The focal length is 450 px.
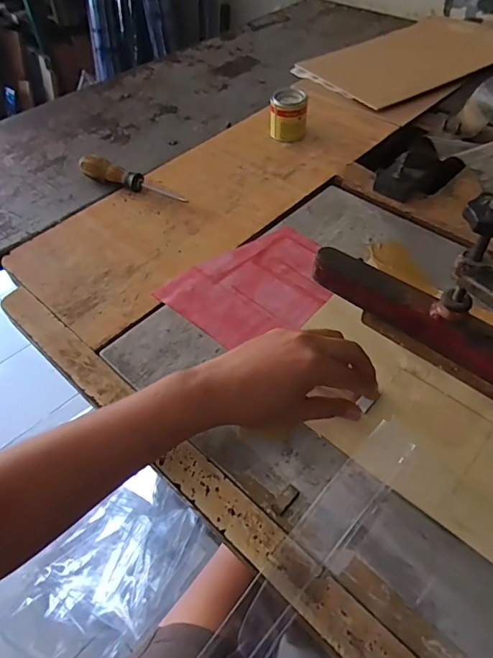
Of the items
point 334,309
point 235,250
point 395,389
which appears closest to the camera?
point 395,389

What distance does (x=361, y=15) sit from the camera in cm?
115.2

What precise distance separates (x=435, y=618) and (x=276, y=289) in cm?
33.2

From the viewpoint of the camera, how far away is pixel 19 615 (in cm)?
109.6

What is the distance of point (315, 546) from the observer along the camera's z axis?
13.70 inches

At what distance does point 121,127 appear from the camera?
79.5cm

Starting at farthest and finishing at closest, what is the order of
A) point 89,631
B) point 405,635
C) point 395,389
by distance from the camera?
point 89,631
point 395,389
point 405,635

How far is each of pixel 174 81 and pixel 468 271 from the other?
32.60 inches

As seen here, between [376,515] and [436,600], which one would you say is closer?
[436,600]

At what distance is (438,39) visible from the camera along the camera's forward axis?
0.945 meters

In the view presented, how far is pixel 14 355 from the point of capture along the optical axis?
1658mm

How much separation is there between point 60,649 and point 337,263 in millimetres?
1143

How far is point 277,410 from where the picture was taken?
0.382 meters

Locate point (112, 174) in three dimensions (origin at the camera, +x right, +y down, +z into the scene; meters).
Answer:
(-0.194, -0.223, 0.656)

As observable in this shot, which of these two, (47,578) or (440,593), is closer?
(440,593)

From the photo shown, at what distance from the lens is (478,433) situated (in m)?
0.396

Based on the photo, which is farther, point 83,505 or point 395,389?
point 395,389

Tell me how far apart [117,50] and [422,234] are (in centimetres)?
194.5

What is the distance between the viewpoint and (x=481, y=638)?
0.307 metres

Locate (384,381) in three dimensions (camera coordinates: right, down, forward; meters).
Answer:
(0.132, 0.050, 0.432)

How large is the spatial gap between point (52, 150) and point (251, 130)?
33.0 cm

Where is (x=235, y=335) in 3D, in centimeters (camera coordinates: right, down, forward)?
(-1.2, 0.6, 47.2)

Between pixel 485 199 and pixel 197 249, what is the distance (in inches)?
13.85
